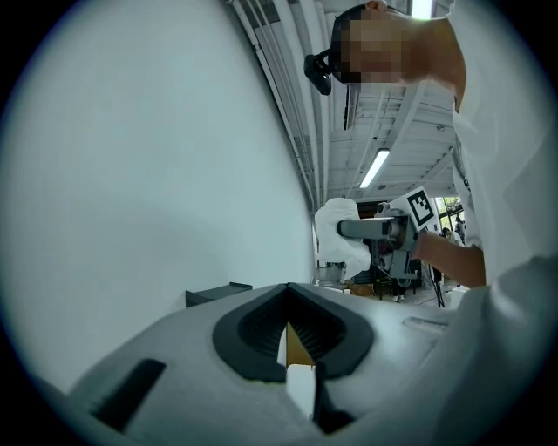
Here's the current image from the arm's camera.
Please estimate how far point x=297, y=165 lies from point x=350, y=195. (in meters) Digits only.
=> 2.11
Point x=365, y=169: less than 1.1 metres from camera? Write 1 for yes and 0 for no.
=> 0
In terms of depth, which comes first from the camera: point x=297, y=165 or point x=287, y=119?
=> point x=287, y=119
